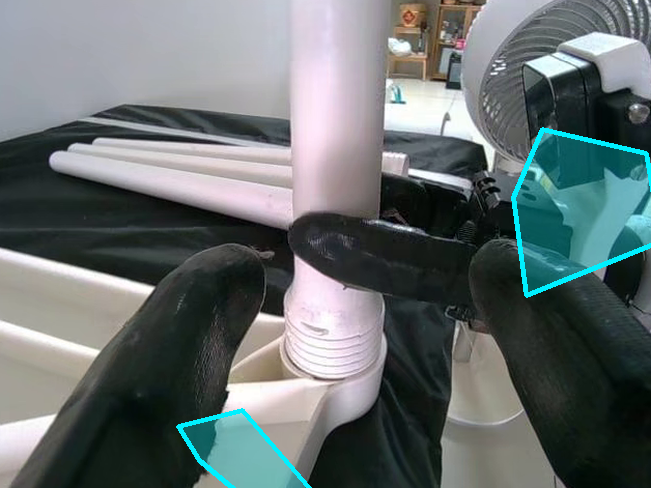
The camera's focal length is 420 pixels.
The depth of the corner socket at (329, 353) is 19.7 centimetres.
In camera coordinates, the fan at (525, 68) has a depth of 14.2 centimetres.
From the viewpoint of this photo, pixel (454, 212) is 19.2 centimetres away.
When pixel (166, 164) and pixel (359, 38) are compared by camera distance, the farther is pixel (166, 164).
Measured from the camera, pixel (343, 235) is 14.0 centimetres away.
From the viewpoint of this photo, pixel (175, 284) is 7.4 centimetres away.
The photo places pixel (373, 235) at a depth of 13.8 centimetres.
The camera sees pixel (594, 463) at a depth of 6.2 centimetres.
